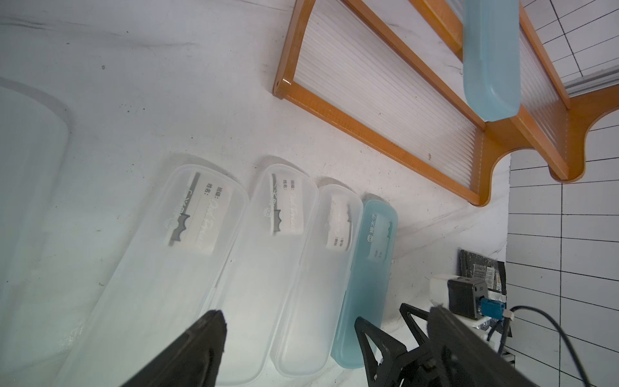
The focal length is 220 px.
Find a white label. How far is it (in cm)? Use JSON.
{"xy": [287, 196], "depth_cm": 26.6}
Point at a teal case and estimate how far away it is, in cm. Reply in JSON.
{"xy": [368, 282], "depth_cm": 31.5}
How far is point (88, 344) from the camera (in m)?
0.172
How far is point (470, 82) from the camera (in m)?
0.185
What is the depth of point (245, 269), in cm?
23.8
